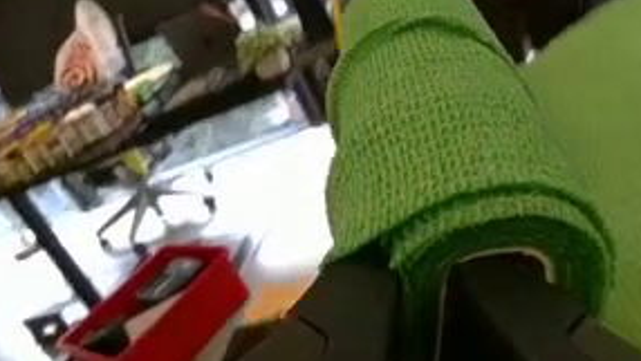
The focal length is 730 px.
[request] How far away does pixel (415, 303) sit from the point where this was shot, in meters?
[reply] 0.09 metres
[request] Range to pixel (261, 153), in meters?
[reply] 3.80 metres
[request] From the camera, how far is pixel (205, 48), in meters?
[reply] 2.40 metres
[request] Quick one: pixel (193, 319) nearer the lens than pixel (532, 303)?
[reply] no
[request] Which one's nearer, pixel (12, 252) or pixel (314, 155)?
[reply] pixel (314, 155)
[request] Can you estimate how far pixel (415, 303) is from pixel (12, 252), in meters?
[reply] 4.70 metres
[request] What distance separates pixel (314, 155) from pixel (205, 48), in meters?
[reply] 1.30 metres
